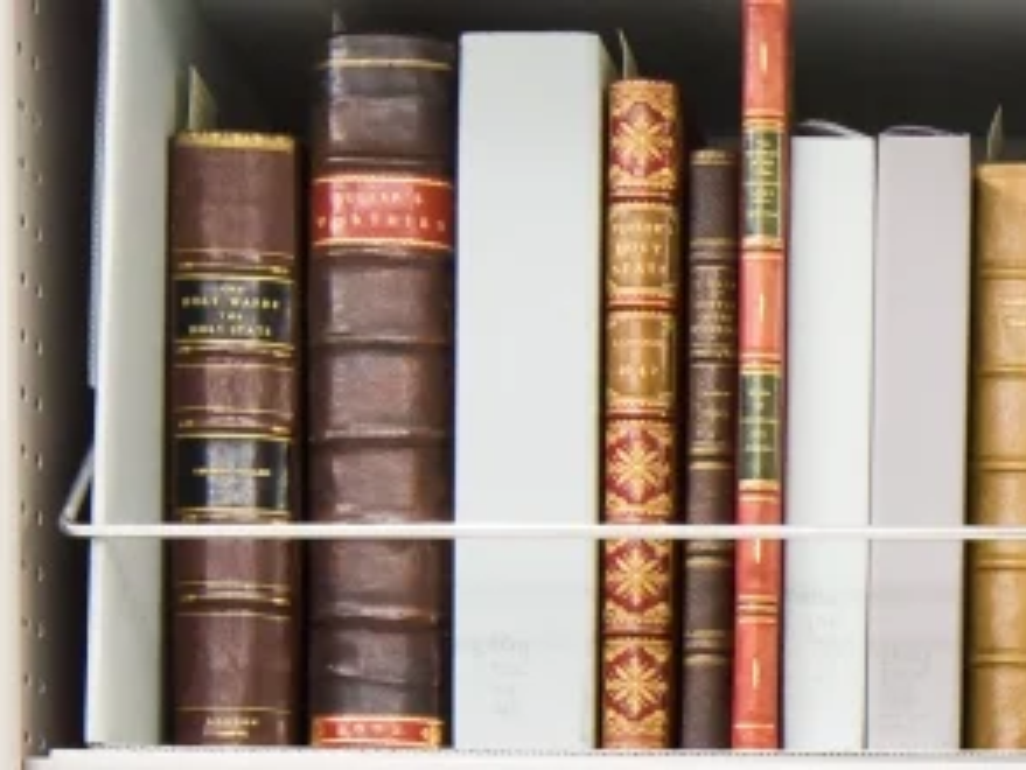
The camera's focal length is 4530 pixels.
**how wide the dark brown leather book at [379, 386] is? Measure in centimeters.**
about 6 centimeters

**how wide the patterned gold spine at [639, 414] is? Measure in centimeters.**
about 3 centimeters

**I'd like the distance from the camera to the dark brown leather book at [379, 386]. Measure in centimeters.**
about 200 centimeters

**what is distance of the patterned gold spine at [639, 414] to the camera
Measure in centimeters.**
about 199 centimeters

